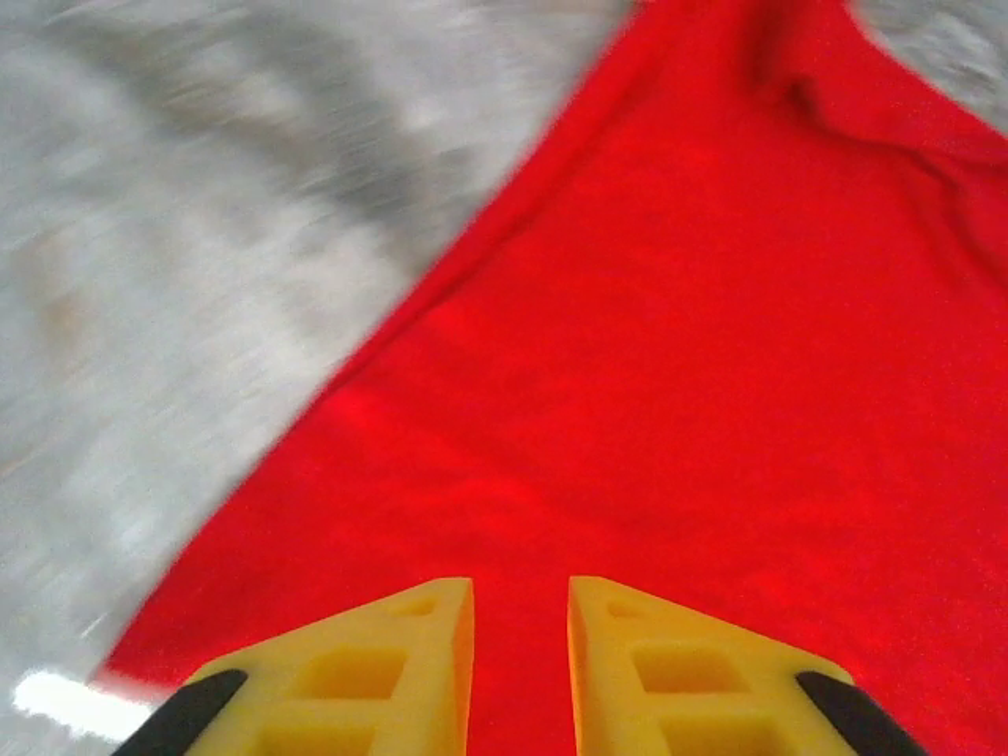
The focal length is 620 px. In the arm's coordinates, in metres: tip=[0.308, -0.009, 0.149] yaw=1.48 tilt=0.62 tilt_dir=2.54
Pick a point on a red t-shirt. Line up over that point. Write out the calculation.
Red t-shirt: pixel (698, 374)
Spot straight below the gripper: (396, 509)
Offset right in the image ≈ 0.126 m
Offset up in the image ≈ 0.051 m
Image right, in the arm's axes = (cos(yaw), sin(yaw)) = (cos(1.48), sin(1.48)) = (0.091, 0.996)
Image up, in the arm's axes = (-sin(yaw), cos(yaw)) = (-0.996, 0.091)
Move = offset right × image right + offset up × image up = 0.126 × (0.091, 0.996) + 0.051 × (-0.996, 0.091) = (-0.039, 0.130) m
Goal = tip + move = (0.308, -0.009) + (-0.039, 0.130) = (0.269, 0.121) m
Length of the move = √((-0.039)² + 0.130²) = 0.136 m
Already lined up (within 0.02 m)? 0.136 ≥ 0.02, so no
